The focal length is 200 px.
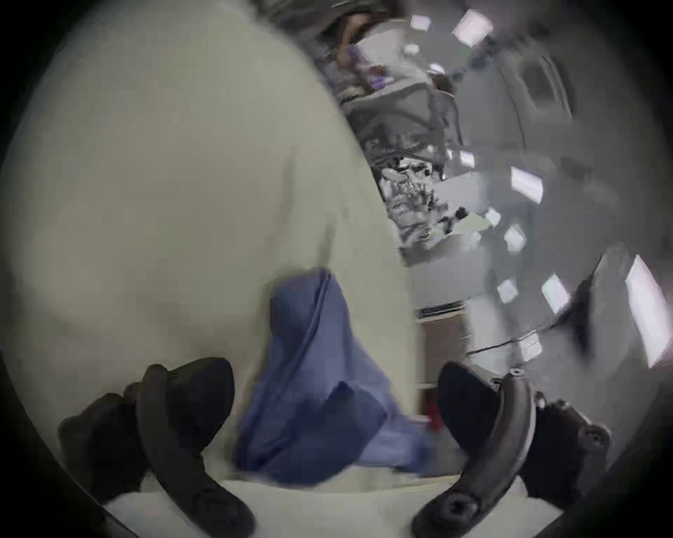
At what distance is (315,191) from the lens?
9.36 inches

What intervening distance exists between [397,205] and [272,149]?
4.078 meters

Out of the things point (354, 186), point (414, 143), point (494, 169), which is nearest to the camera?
point (354, 186)

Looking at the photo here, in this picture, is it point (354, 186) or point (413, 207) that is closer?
point (354, 186)

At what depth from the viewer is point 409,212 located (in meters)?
3.526

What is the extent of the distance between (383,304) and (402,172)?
12.086 feet

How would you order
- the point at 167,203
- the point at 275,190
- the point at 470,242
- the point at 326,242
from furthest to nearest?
the point at 470,242, the point at 326,242, the point at 275,190, the point at 167,203

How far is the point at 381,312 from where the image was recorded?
38.7 centimetres

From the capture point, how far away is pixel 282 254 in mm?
151

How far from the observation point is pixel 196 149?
0.090 meters

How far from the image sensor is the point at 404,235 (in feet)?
10.867

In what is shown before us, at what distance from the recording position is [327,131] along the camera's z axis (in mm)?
400

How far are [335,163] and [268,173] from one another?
248mm

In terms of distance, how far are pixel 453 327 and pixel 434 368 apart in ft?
1.181

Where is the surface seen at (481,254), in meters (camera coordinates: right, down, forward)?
(2.427, -0.255, 2.803)

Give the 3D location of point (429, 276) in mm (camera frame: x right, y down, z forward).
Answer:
(1636, 130, 3282)

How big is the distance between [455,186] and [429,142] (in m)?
5.350

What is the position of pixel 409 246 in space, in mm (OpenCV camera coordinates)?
(1200, -391, 3173)

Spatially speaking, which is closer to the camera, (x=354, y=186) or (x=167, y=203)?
(x=167, y=203)

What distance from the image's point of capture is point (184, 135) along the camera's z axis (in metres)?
0.082

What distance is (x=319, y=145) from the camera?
310mm

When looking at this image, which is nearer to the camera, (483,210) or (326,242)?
(326,242)

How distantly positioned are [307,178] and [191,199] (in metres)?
0.167
